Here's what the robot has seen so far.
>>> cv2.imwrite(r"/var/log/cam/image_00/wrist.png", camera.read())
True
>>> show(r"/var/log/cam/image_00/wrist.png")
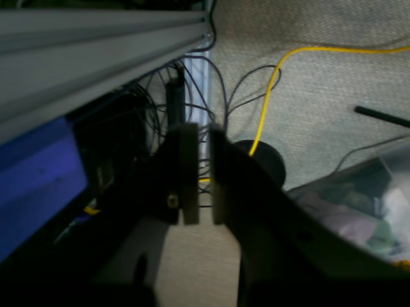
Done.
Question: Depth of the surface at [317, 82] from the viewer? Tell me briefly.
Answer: 59.0 cm, roughly.

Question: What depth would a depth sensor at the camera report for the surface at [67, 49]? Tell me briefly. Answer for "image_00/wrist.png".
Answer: 15.9 cm from the camera.

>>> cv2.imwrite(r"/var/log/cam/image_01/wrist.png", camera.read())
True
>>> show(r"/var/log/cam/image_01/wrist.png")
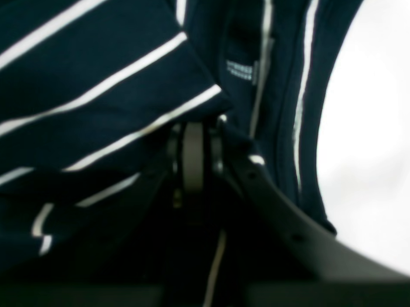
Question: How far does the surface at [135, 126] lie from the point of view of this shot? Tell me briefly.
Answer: 11.8 cm or so.

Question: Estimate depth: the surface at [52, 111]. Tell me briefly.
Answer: The camera is 11.3 cm from the surface at [52, 111].

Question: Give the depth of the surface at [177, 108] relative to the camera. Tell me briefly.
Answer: It's roughly 11.7 cm from the lens.

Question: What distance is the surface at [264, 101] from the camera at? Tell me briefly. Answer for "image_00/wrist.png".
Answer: It's roughly 63.9 cm from the lens.

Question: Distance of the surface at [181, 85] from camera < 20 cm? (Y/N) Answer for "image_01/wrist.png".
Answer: Y

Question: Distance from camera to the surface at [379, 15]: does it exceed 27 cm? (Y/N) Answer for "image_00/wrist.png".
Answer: Y

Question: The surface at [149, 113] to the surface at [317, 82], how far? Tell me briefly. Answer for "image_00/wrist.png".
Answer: They're about 46.1 cm apart.

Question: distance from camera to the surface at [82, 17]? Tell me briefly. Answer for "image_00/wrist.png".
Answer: Its depth is about 16.8 cm.

